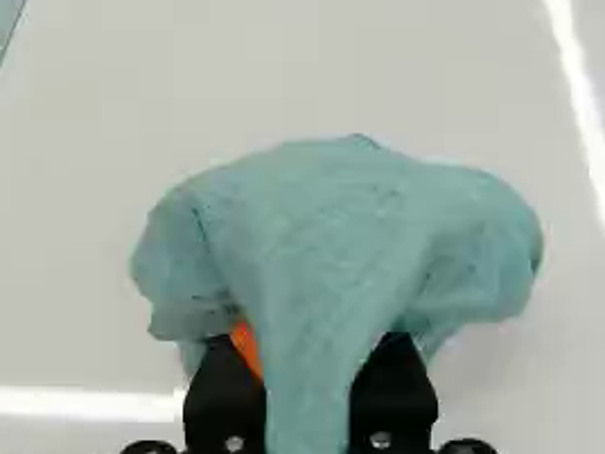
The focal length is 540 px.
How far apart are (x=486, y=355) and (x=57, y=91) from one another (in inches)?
13.94

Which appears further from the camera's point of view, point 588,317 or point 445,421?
point 588,317

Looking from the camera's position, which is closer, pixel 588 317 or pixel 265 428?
pixel 265 428

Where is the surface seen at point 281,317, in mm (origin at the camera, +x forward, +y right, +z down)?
(135, -5, 23)

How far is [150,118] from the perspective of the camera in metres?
0.388

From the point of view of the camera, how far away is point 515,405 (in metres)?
0.272

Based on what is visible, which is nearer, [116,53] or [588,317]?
[588,317]

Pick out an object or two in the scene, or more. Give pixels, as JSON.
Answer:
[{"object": "towel", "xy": [339, 238]}]

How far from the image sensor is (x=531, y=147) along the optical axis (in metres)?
0.353

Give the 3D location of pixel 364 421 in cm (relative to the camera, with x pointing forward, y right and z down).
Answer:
(13.3, 1.5, 4.8)

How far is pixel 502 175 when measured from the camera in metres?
0.345

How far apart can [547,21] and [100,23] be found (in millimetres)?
358

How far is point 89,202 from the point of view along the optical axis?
0.354 m

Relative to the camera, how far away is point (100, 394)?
288mm

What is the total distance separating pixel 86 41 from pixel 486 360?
15.04 inches

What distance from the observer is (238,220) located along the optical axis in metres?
0.154

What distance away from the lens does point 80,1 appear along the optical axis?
0.465 metres

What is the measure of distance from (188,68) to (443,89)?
19.1cm
